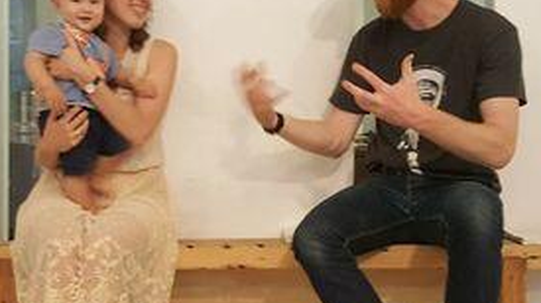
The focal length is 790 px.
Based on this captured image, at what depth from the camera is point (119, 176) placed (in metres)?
2.33

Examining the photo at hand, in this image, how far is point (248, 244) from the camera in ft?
7.63

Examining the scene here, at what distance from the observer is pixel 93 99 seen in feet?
6.96

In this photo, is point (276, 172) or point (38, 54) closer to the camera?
point (38, 54)

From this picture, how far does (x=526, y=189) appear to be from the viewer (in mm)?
2548

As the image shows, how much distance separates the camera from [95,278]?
6.47 feet

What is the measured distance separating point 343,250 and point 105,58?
2.83ft

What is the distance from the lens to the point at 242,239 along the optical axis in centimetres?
253

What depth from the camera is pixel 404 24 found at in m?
2.30

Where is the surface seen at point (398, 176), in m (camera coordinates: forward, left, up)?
(2.24, -0.36, -0.07)

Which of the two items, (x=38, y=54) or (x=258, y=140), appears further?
(x=258, y=140)

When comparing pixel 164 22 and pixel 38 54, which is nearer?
pixel 38 54

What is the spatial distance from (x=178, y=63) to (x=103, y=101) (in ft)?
1.55

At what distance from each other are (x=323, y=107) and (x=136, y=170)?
64 cm

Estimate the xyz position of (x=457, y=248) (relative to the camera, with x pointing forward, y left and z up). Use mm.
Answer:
(1923, -456, -237)

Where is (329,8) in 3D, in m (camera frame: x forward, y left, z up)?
(2.57, -0.19, 0.46)

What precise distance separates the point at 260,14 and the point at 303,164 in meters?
0.50

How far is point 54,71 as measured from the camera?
2162mm

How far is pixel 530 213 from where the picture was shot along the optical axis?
2.55 m

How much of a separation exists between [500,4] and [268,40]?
2.49 feet

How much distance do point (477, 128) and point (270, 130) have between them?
0.61m
